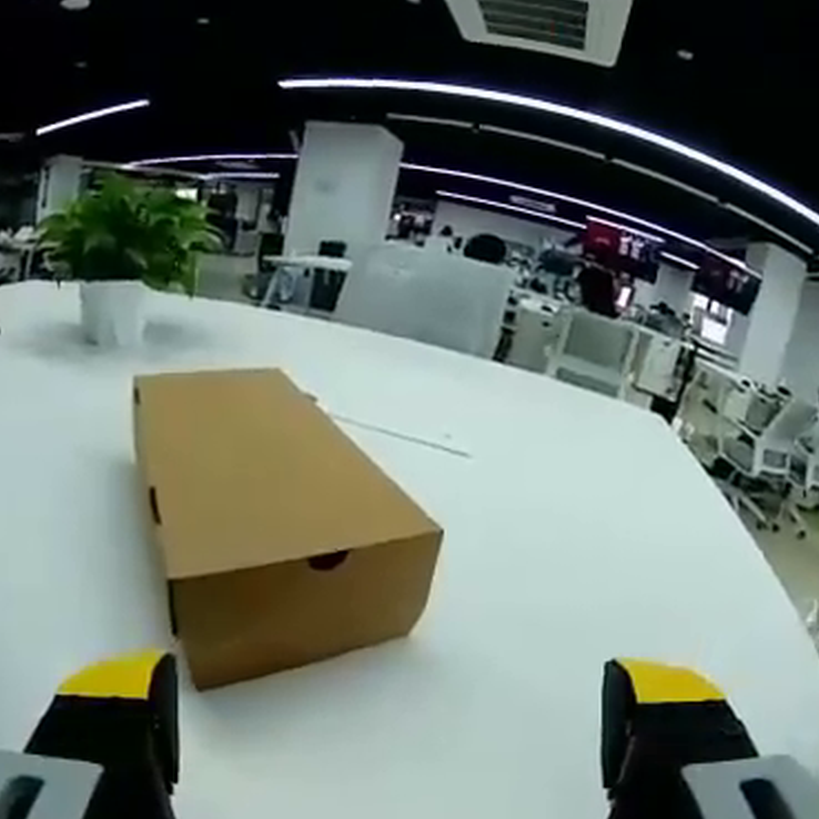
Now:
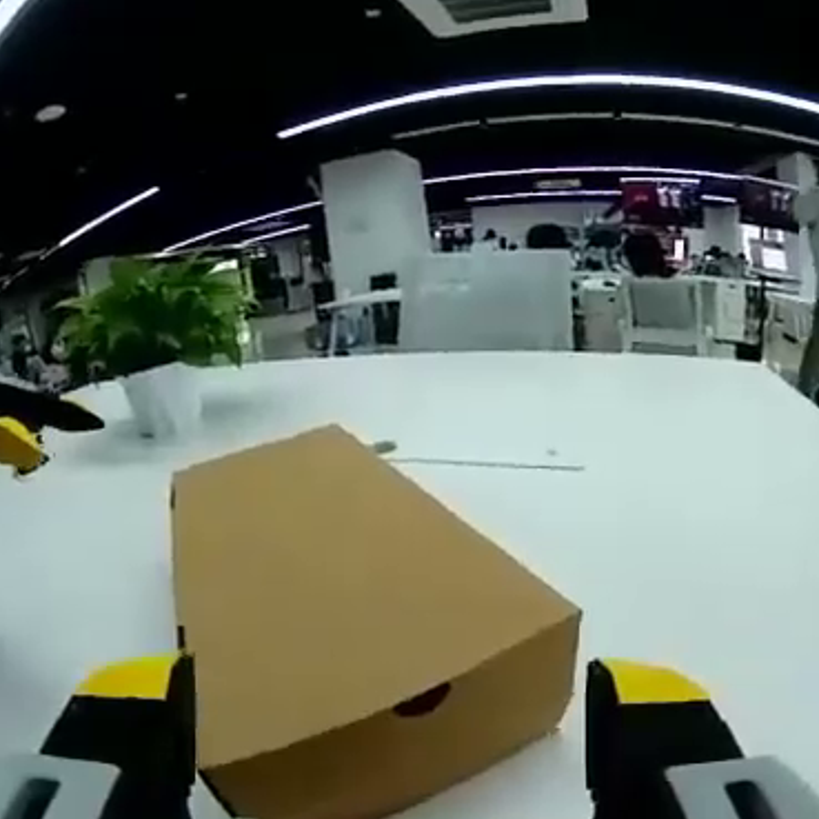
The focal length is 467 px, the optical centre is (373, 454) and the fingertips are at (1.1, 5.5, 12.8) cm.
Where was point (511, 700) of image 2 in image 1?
[383, 594]
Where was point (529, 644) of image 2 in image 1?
[402, 543]
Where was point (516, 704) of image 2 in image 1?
[385, 599]
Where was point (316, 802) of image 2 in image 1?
[232, 636]
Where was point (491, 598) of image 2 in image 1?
[381, 509]
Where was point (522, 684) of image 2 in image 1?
[393, 582]
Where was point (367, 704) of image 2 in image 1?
[286, 554]
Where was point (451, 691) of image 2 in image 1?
[347, 558]
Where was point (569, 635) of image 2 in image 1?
[431, 547]
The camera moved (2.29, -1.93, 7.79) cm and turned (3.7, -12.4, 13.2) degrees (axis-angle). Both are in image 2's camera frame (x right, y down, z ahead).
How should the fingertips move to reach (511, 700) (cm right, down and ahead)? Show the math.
In image 1: (383, 594)
Lens distortion: too large to triangulate
Estimated depth ≈ 16.9 cm
Right of the camera ≈ 5.8 cm
Down from the camera ≈ 10.3 cm
From the fingertips = (right, down, depth) - fingertips = (5.8, 10.3, 16.9) - (1.1, 5.5, 12.8) = (4.7, 4.8, 4.1) cm
Between the fingers? no
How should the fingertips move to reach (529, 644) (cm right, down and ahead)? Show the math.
In image 1: (402, 543)
Lens distortion: too large to triangulate
Estimated depth ≈ 16.1 cm
Right of the camera ≈ 6.0 cm
Down from the camera ≈ 7.3 cm
From the fingertips = (right, down, depth) - fingertips = (6.0, 7.3, 16.1) - (1.1, 5.5, 12.8) = (4.9, 1.8, 3.3) cm
Between the fingers? no
